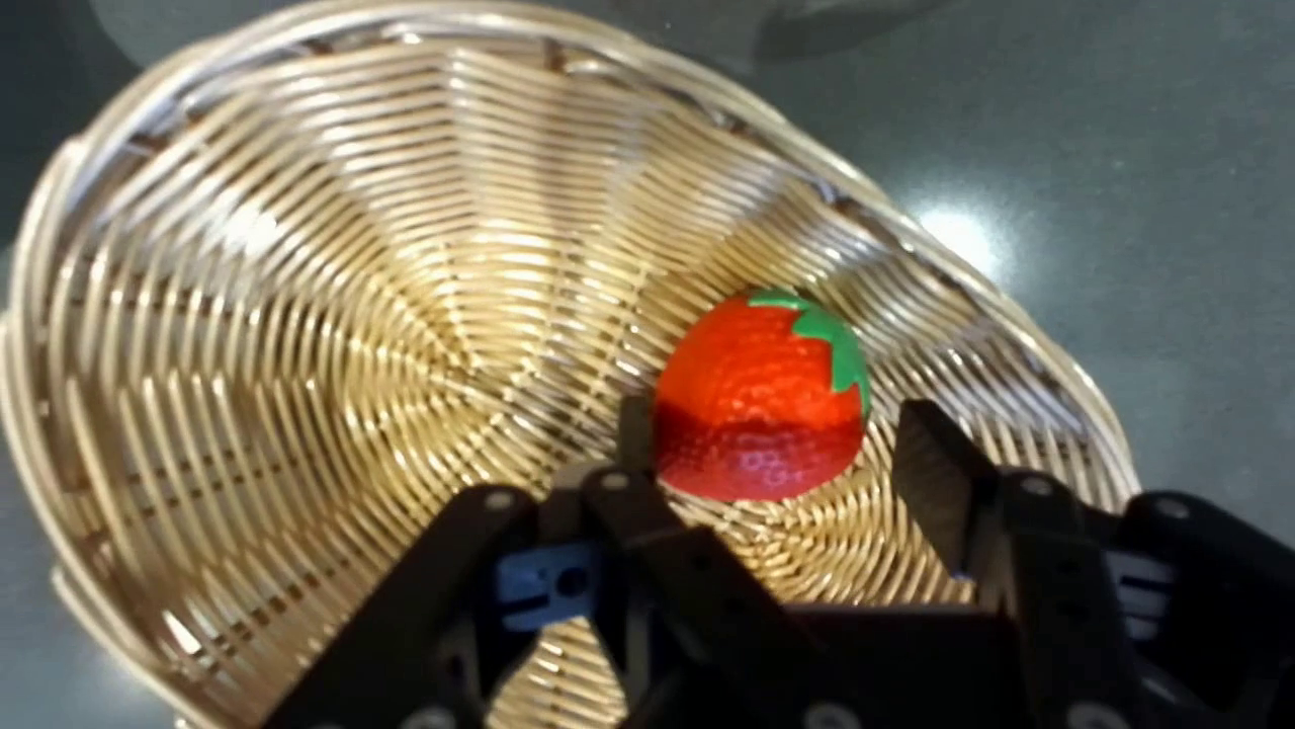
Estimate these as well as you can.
the strawberry width	4.6 cm
the strawberry range from camera	15.0 cm
